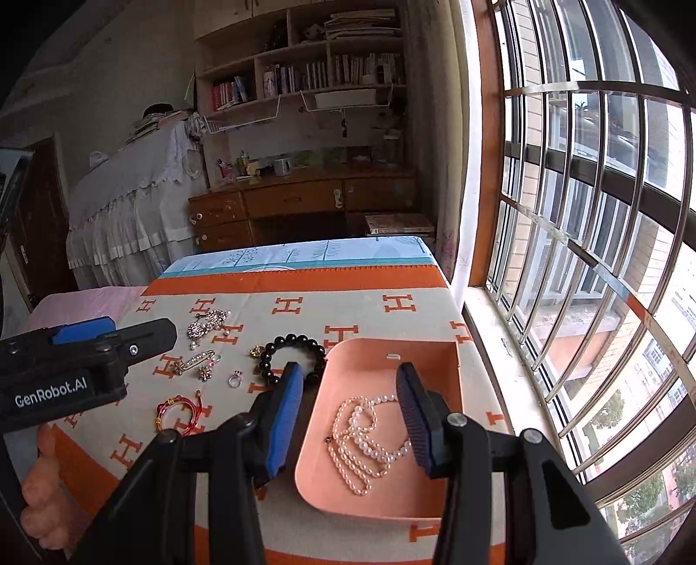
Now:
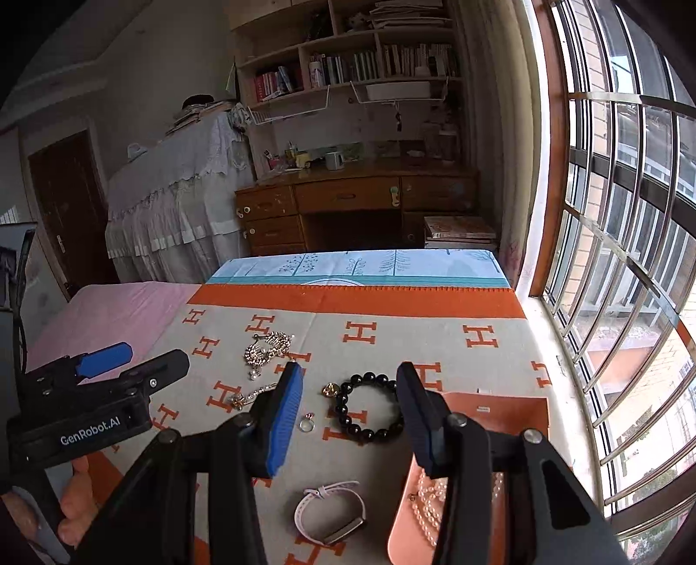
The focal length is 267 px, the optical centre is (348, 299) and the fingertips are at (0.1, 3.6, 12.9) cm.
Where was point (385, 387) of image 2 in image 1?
[305, 347]
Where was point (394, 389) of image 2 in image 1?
[312, 350]
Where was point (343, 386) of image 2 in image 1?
[267, 346]
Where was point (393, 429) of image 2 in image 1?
[310, 379]
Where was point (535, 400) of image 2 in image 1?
[445, 345]
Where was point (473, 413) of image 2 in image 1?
[384, 360]
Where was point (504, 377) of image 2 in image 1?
[420, 334]
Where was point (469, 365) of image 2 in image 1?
[386, 326]
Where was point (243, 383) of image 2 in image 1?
[185, 353]
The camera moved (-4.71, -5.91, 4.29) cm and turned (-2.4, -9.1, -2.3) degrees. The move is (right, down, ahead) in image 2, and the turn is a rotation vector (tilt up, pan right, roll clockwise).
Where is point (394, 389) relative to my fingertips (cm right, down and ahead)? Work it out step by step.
Same point in image 1: (312, 350)
Lens distortion: too large to triangulate
Depth by eye ≈ 29.2 cm
Right of the camera ≈ 5.3 cm
Down from the camera ≈ 10.4 cm
Offset = (right, down, depth) - fingertips = (5.3, 10.4, 29.2) - (0.1, 3.6, 12.9) = (5.2, 6.8, 16.3) cm
Is that point where the fingertips would close? no
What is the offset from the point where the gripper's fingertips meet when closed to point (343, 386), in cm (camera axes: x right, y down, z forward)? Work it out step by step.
Same point in image 1: (267, 346)
Lens distortion: small
With the camera's turn undone = (267, 346) rotated by (2.4, 9.1, 2.3) degrees = (310, 331)
Disparity in y = 331 - 386 = -55 px
Pixels from centre = 331 - 299 = 32 px
Depth = (focal length · move down - pixels from centre · move ahead) / disparity = (267 · (-5.91) - 32 · 4.29) / (-55) = (-1577.97 - 137.28) / (-55) = -1715.25 / (-55) = 31.2 cm
Right of the camera ≈ -0.7 cm
Down from the camera ≈ 10.6 cm
Offset = (right, down, depth) - fingertips = (-0.7, 10.6, 31.2) - (0.1, 3.6, 12.9) = (-0.8, 7.0, 18.3) cm
Is that point where the fingertips would close? no
